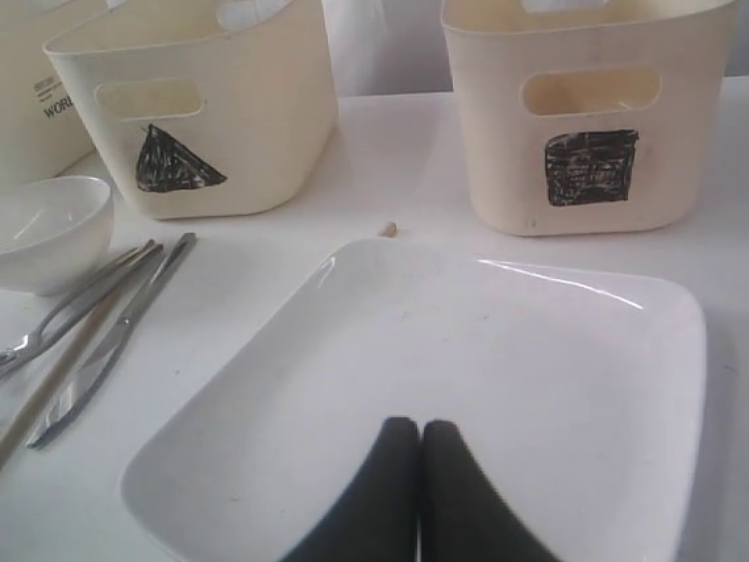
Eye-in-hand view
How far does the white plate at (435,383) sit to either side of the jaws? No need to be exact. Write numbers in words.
right: eleven millimetres
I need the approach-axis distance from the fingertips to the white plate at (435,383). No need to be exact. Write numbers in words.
two hundred five millimetres
